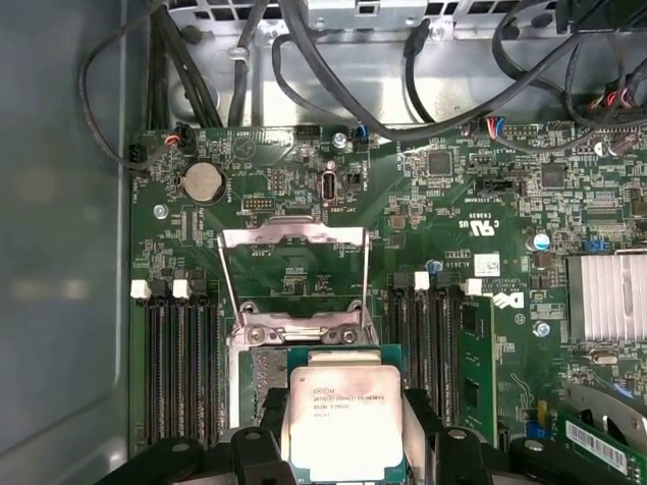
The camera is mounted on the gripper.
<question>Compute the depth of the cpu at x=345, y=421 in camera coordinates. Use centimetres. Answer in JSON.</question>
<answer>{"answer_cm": 15.2}</answer>
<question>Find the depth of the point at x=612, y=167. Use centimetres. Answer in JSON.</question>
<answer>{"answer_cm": 20.8}</answer>
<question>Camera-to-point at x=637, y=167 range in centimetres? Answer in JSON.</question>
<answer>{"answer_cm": 20.8}</answer>
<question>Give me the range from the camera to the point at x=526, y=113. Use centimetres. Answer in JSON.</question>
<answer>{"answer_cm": 22.2}</answer>
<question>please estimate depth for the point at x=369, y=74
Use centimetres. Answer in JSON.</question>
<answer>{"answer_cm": 22.8}</answer>
